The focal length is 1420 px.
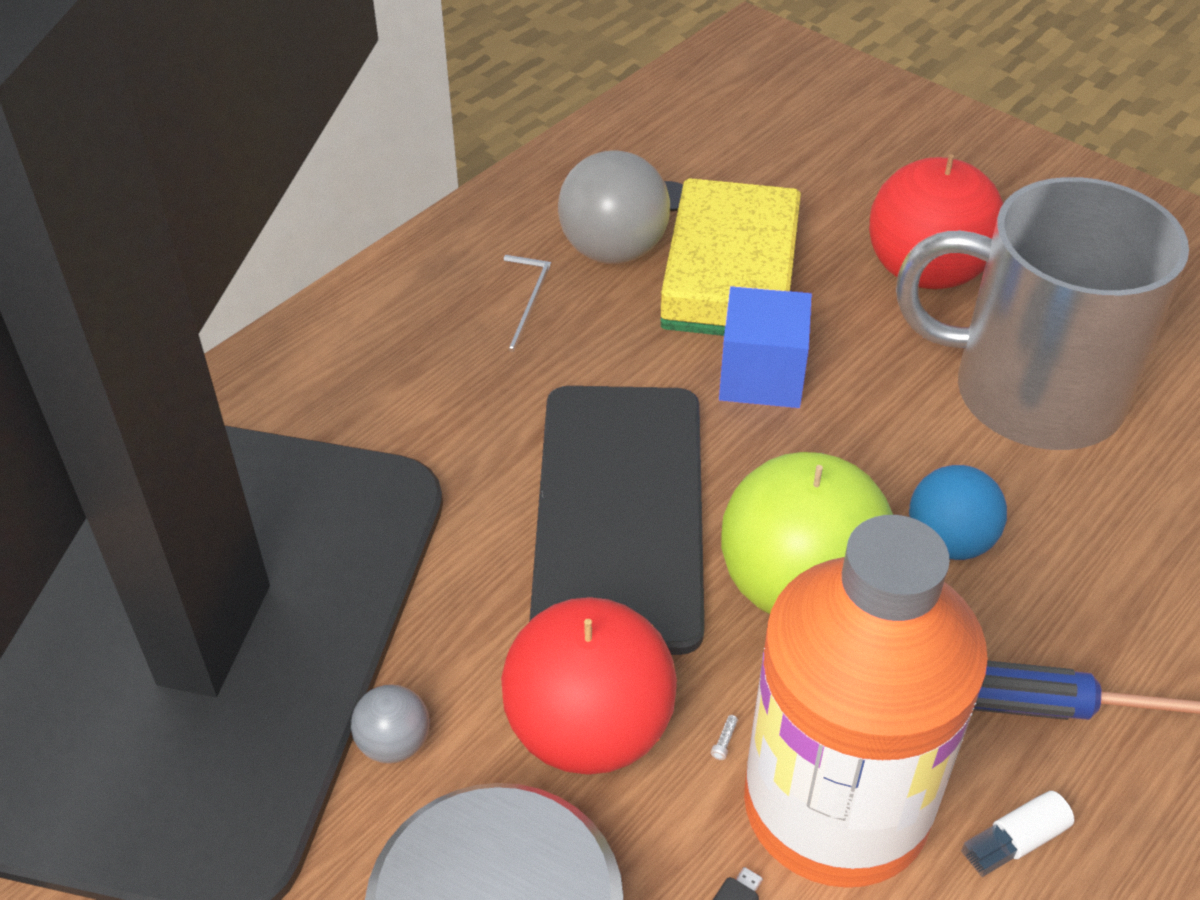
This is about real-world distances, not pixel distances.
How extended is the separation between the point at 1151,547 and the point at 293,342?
406 mm

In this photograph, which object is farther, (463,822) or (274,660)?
(274,660)

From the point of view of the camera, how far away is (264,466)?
0.627 metres

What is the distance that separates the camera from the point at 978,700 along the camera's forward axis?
542mm

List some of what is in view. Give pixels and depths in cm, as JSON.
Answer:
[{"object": "phone", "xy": [623, 506], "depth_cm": 61.3}, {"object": "plug", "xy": [1018, 832], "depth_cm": 50.3}]

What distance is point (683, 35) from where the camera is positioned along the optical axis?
243.4 cm

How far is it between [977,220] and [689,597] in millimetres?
243

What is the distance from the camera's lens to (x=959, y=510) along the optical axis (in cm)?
57.6

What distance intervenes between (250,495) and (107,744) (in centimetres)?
12.7

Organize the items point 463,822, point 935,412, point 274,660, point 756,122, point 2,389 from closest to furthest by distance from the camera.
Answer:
1. point 2,389
2. point 463,822
3. point 274,660
4. point 935,412
5. point 756,122

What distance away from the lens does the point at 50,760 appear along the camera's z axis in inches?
20.79

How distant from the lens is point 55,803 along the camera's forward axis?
20.32 inches

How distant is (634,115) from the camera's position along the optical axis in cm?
82.5

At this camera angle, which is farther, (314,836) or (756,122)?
(756,122)

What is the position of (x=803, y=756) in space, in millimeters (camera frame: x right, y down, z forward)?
(65, 98, 455)

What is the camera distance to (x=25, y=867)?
49.9cm

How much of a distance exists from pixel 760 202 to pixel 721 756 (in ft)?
1.022

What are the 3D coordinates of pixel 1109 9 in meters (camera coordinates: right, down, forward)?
(0.890, -0.770, 2.488)
